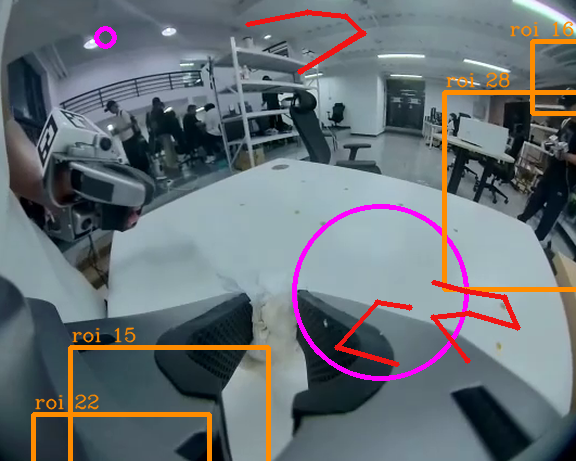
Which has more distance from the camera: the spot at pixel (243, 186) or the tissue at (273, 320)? the spot at pixel (243, 186)
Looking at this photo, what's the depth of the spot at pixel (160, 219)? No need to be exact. roughly 0.31 meters
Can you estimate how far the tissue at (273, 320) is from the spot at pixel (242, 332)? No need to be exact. roughly 0.02 meters
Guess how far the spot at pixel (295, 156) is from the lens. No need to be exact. roughly 2.86 meters
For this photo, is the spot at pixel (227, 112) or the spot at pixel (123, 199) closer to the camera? the spot at pixel (123, 199)
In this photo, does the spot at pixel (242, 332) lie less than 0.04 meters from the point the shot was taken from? no
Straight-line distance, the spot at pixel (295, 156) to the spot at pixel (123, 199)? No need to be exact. roughly 3.07 meters
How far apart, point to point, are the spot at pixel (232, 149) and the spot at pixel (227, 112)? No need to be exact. roughly 0.67 meters
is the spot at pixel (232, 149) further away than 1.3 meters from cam yes
